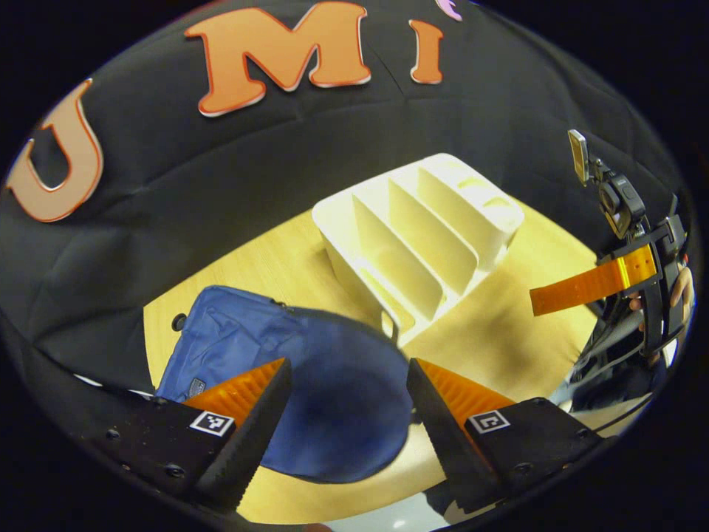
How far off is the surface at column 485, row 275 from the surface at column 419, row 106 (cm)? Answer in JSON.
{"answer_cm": 57.2}
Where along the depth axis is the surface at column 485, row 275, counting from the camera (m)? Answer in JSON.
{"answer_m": 0.458}
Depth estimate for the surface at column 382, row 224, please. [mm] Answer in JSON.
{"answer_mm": 370}
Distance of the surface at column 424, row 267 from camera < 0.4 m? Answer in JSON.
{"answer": true}
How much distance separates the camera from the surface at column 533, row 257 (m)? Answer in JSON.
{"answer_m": 0.458}
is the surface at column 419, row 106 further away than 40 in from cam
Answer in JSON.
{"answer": false}
